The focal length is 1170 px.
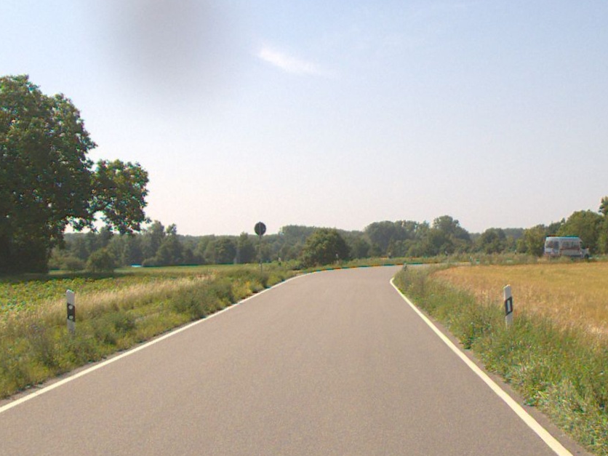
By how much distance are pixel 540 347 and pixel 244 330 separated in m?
10.5

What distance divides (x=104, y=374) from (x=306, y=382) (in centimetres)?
307

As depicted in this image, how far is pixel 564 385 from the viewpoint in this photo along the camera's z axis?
38.4ft

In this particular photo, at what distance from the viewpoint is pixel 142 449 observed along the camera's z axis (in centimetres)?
963

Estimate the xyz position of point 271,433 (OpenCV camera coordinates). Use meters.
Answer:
(-0.28, 1.71, 10.25)

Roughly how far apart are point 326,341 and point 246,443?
37.8 ft

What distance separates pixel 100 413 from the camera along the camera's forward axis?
470 inches

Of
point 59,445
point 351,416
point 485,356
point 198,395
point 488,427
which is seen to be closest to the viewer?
point 59,445

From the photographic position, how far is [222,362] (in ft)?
57.0

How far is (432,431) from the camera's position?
34.0 feet

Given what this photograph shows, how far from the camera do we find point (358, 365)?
16740 millimetres

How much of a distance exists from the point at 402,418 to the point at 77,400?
13.0 feet

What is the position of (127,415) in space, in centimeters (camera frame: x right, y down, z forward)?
(-175, 178, 1175)

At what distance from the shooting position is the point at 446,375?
15.1 m

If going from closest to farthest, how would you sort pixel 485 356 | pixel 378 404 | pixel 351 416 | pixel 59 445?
pixel 59 445 → pixel 351 416 → pixel 378 404 → pixel 485 356

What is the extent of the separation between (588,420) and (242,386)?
204 inches

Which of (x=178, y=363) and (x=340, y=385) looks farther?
(x=178, y=363)

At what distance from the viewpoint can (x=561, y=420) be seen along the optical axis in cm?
1086

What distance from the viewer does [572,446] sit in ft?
31.1

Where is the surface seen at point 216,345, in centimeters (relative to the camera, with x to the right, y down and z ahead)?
(-151, 194, 2036)

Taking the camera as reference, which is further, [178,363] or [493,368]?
[178,363]

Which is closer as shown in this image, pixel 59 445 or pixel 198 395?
pixel 59 445

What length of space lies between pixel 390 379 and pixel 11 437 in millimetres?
5651
